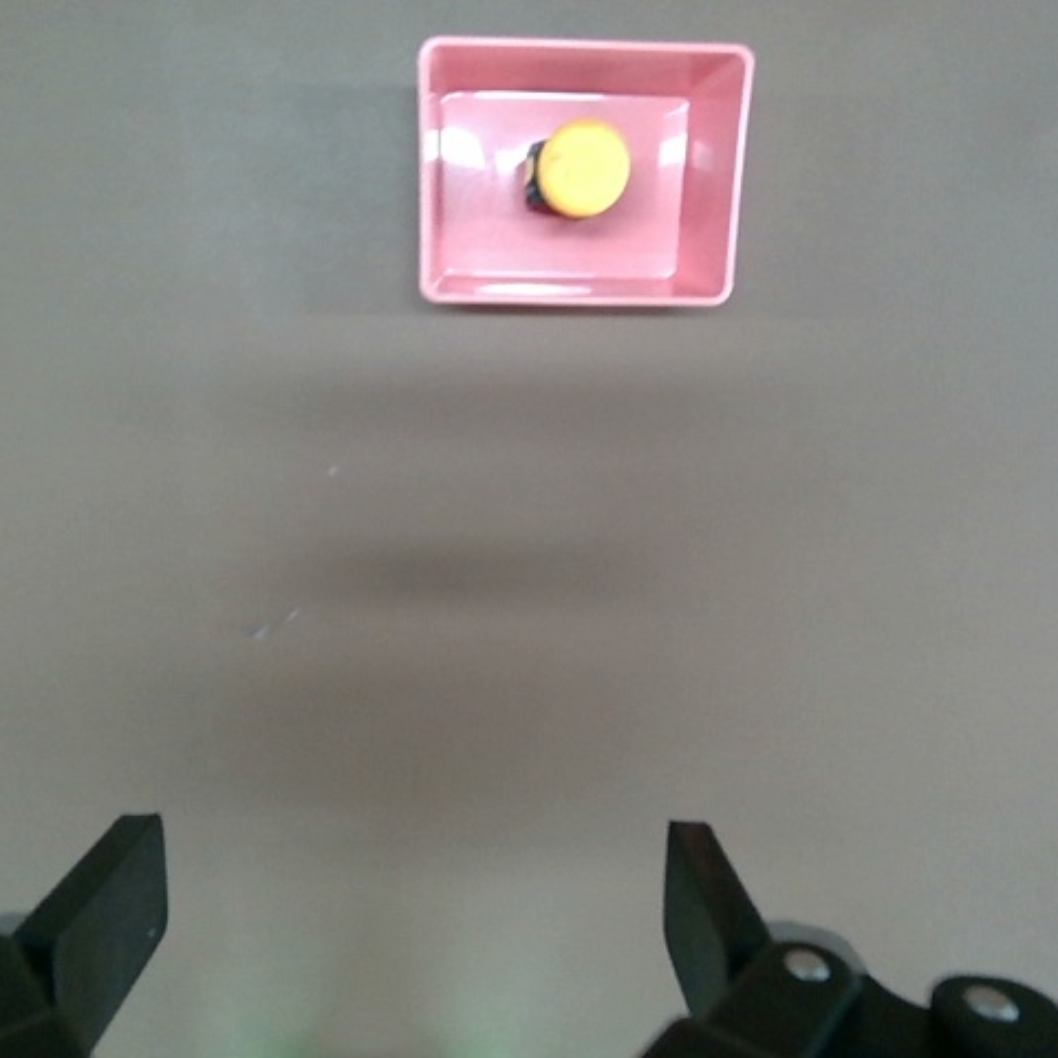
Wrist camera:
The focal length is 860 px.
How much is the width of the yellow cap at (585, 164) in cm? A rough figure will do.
4 centimeters
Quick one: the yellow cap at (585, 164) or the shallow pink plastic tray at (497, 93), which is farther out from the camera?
the shallow pink plastic tray
